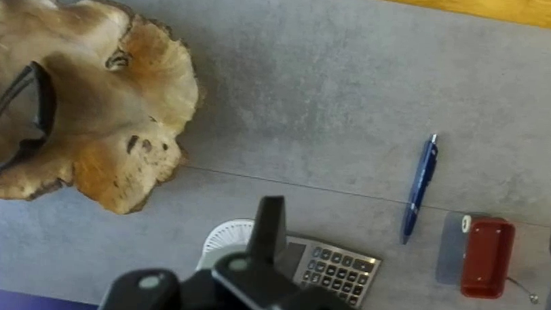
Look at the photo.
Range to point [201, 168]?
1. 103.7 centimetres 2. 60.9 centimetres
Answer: 2.
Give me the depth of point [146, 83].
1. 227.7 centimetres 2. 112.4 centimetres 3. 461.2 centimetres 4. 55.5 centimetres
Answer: 4.
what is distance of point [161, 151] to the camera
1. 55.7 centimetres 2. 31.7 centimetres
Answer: 1.
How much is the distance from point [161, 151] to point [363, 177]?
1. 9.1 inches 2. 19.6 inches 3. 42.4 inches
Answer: 1.
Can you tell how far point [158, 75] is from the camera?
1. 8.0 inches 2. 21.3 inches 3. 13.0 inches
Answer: 2.
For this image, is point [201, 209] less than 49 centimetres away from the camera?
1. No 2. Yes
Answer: 1.
